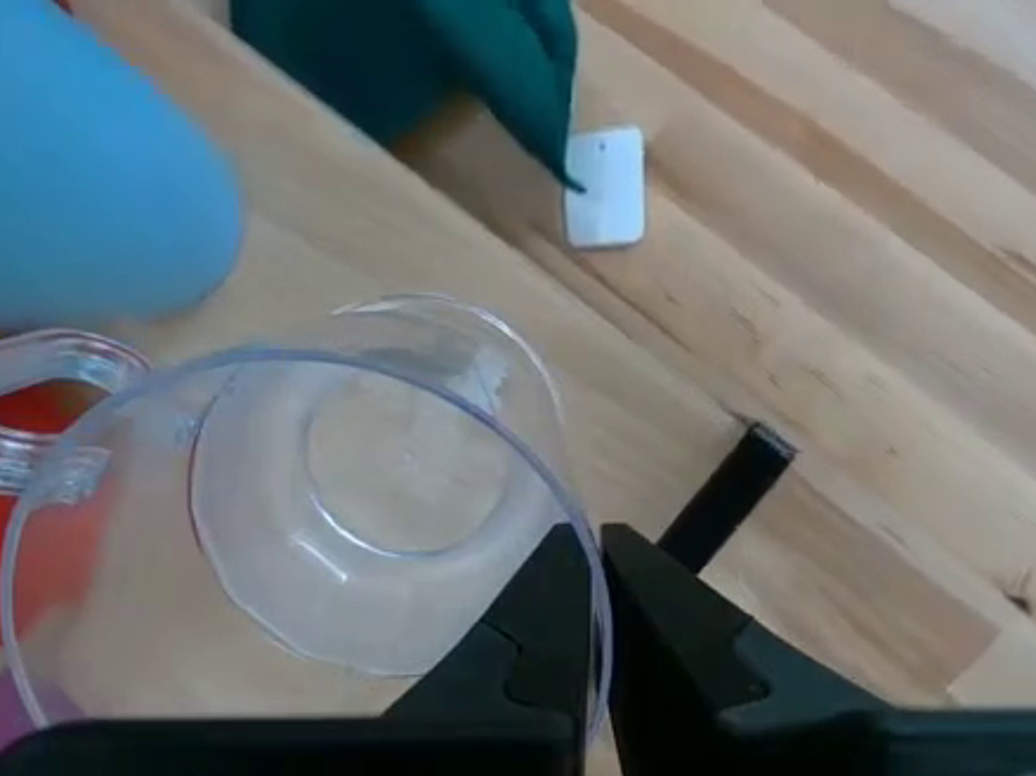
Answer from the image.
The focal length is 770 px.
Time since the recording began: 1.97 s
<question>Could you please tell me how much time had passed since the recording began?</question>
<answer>1.97 seconds had passed since the recording began.</answer>
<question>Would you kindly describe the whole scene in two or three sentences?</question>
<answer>A black gripper is at the rim of a clear, round container above a light wooden surface. A rounded blue object and something red are on the left, while dark green fabric hangs near the top. A small white rectangular tag lies beside the fabric.</answer>
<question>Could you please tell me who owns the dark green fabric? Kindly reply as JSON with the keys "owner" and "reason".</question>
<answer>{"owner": null, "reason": "The photo does not show who owns the fabric, so I cannot tell."}</answer>
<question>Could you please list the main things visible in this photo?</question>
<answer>Clear containers, blue object, green cloth, white tag, black gripper, wooden surface</answer>
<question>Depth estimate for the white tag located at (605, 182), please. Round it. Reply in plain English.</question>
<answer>Looks like 34 centimeters.</answer>
